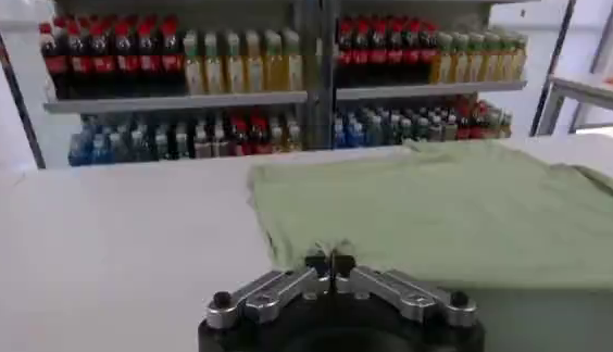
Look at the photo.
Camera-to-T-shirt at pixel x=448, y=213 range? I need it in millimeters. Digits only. 511
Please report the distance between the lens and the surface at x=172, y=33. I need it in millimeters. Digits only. 1196
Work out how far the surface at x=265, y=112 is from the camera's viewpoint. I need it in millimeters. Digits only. 1527
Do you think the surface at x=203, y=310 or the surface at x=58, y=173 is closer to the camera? surface at x=203, y=310
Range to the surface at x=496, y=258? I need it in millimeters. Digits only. 425
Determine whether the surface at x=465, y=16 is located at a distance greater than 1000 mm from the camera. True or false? true
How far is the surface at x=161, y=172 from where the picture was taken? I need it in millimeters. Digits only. 602
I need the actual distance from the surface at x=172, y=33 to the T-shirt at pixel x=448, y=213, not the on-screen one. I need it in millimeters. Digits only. 1086
